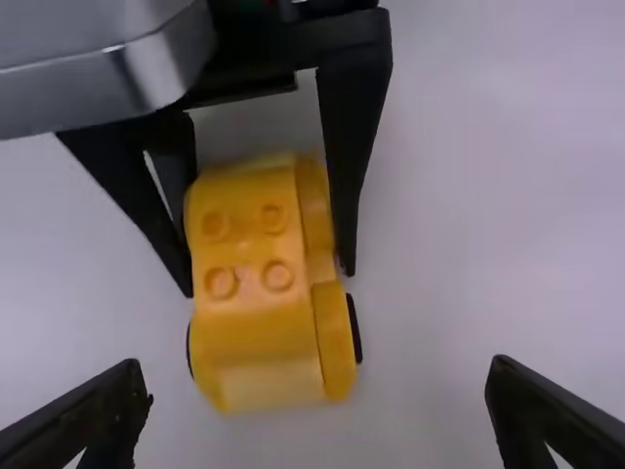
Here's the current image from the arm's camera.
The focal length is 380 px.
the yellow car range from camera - 110 millimeters
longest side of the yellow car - 82 millimeters
